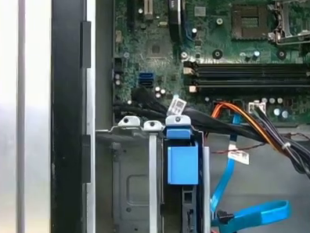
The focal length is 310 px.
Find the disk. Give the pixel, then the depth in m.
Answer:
[183, 167], 0.212 m

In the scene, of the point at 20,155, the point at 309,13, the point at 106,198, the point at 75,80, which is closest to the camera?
the point at 75,80

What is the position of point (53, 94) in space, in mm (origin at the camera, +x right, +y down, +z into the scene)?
(-65, -14, 210)

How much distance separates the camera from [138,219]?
36.1 cm

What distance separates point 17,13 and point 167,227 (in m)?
0.337

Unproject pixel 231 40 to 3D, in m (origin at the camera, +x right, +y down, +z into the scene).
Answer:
(0.089, -0.088, 0.364)

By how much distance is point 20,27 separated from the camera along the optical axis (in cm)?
41.2

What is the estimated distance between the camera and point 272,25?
0.361 metres

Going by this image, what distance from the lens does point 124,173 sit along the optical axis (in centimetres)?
37.1

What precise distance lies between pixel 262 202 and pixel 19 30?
1.197ft

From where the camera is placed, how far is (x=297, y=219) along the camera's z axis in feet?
1.137

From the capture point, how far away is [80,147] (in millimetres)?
207

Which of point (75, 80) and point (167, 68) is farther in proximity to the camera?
point (167, 68)

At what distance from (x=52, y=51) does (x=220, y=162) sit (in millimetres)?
228

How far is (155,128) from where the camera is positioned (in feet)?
0.708

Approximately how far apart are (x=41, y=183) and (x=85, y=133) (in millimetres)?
208

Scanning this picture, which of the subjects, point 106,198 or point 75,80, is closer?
point 75,80

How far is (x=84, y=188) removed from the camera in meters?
0.206
